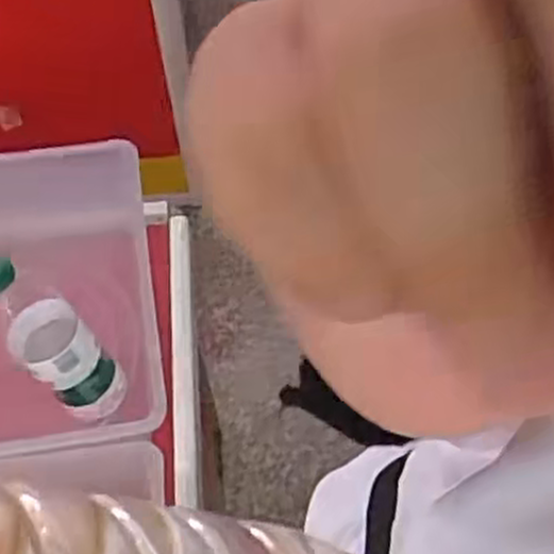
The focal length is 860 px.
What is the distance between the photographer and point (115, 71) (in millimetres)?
1558

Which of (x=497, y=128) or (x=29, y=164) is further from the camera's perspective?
(x=29, y=164)

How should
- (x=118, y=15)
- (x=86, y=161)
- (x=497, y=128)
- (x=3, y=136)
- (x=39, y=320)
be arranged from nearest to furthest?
(x=497, y=128), (x=39, y=320), (x=86, y=161), (x=118, y=15), (x=3, y=136)

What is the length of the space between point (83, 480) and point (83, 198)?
0.339m

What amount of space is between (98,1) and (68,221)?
566 millimetres

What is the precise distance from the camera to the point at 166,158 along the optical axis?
1.652 metres

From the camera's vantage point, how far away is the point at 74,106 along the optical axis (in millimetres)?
1573

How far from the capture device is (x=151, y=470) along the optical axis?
712mm

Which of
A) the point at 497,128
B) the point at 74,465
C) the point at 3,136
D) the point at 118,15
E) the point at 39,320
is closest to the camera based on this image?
the point at 497,128

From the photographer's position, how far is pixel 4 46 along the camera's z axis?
4.730 feet

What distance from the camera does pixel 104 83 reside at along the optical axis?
1.578 metres

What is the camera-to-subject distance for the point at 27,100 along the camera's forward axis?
155.6 centimetres

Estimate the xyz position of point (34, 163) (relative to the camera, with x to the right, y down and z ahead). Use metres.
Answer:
(-0.239, -0.113, 0.864)

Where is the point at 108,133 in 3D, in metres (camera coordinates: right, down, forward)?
(-0.324, -0.279, 1.678)

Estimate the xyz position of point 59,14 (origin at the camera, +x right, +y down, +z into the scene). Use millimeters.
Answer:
(-352, -426, 1398)

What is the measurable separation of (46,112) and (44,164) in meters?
0.794

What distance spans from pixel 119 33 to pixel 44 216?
623mm

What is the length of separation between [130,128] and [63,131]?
125 mm

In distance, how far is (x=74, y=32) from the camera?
56.96 inches

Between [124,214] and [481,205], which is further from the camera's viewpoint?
[124,214]

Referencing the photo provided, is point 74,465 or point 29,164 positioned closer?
point 74,465

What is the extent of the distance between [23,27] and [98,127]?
29.6 centimetres

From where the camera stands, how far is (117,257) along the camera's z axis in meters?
0.957
